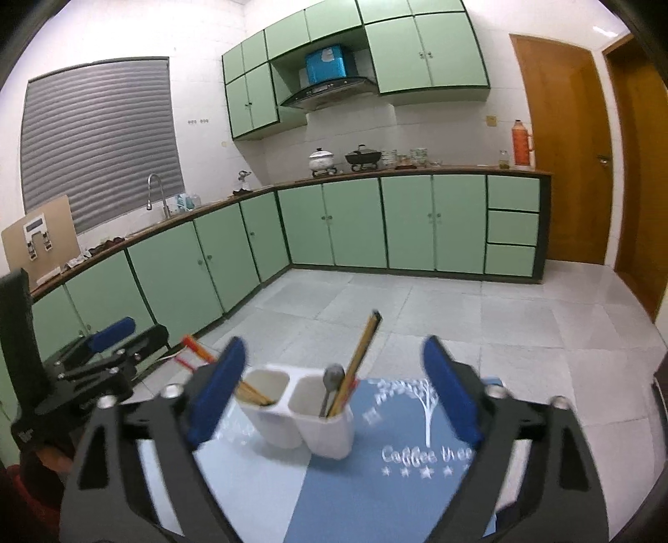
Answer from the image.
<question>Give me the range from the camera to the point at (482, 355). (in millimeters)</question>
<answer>About 1032 mm</answer>
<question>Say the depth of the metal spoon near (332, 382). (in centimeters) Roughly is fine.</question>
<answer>About 31 cm</answer>
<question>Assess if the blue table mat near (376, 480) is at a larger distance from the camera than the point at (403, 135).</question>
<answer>No</answer>
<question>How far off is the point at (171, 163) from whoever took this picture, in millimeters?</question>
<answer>About 1692 mm</answer>
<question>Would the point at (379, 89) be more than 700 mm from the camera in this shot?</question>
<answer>Yes</answer>
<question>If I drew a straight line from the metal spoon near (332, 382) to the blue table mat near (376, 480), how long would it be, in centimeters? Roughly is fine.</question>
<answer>About 16 cm</answer>
